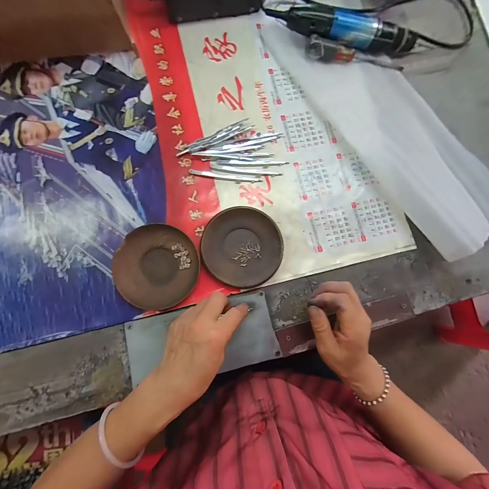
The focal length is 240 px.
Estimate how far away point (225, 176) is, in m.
0.361
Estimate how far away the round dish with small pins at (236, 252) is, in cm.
34.5
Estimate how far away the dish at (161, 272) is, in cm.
33.5
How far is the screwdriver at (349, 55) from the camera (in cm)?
38.3
